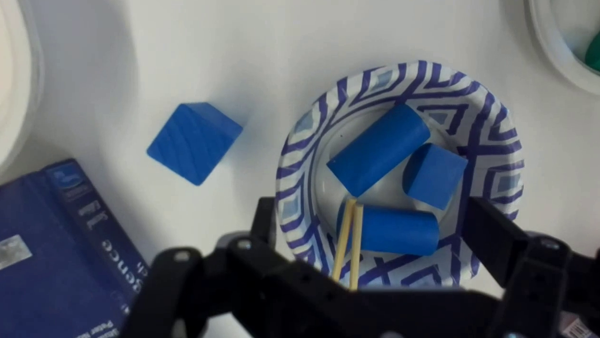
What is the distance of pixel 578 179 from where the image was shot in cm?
25.2

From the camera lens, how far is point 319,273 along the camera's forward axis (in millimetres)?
93

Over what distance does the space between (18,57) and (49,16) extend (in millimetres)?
67

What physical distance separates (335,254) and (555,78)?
0.19 m

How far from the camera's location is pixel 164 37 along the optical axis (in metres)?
0.21

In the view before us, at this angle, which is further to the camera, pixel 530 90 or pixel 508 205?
pixel 530 90

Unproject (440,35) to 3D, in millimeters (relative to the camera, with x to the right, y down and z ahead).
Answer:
(89, -85, 221)

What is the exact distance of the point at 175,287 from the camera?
9.4 cm

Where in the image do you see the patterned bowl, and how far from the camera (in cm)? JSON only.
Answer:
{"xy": [495, 140], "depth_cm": 20.4}

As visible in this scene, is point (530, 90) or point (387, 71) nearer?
point (387, 71)

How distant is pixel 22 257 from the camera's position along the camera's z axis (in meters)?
0.18

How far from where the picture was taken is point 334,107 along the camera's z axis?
18.5cm

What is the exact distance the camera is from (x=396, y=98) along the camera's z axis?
21.0 centimetres

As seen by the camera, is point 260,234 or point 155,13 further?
point 155,13

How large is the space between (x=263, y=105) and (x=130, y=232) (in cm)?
12.0

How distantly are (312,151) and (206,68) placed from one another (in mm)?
82

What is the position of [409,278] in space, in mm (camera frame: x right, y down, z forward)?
(74, 74, 234)

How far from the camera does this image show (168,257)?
0.347 feet
